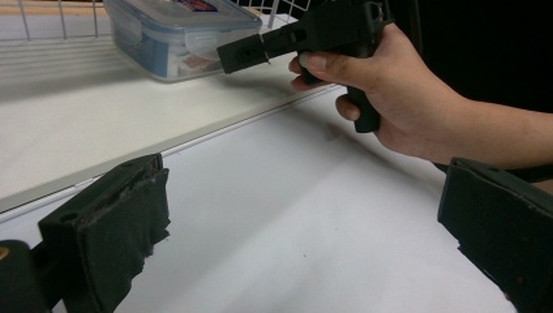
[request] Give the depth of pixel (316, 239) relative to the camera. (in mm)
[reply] ~183 millimetres
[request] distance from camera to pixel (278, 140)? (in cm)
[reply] ~25.3 centimetres
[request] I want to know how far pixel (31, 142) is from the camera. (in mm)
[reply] ~155 millimetres
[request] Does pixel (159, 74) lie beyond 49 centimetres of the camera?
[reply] No
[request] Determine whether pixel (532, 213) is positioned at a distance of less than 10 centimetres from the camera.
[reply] Yes
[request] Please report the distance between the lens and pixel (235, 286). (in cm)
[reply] ~14.5 centimetres
